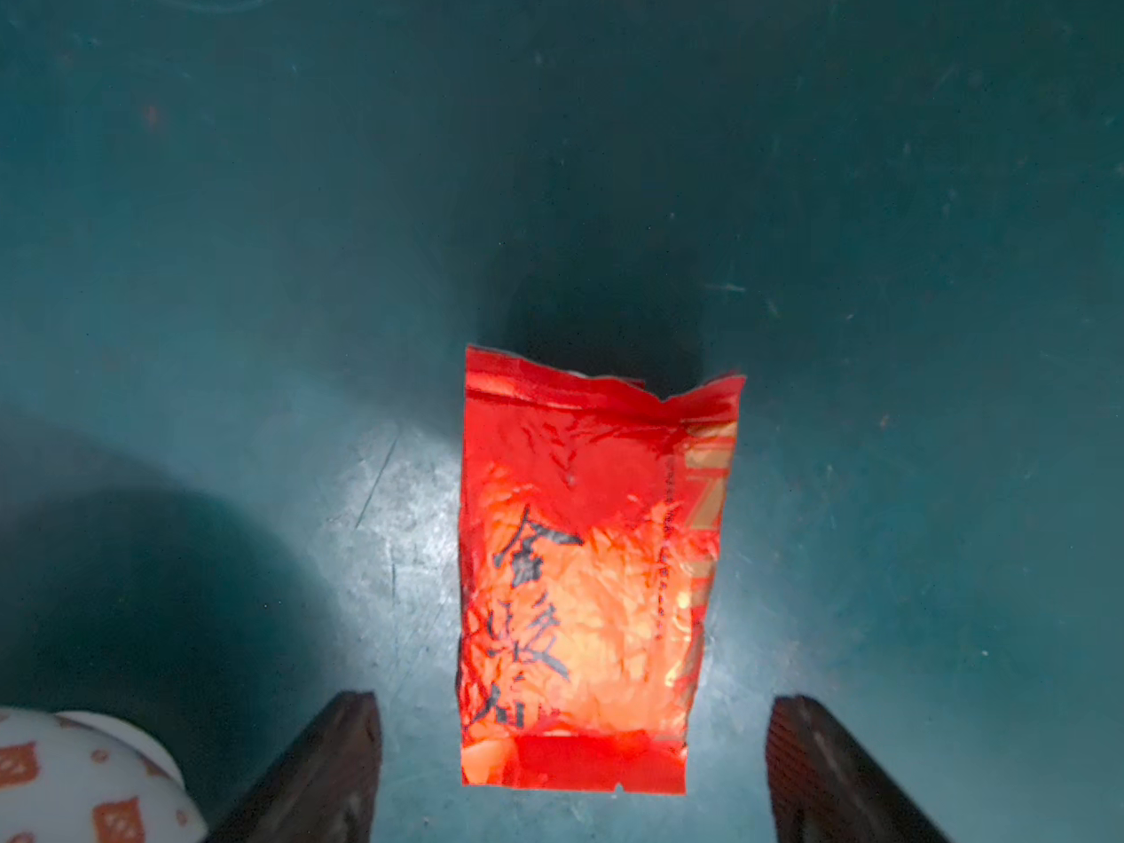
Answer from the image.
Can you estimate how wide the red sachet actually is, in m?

0.049

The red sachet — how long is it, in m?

0.091

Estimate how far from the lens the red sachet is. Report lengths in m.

0.113

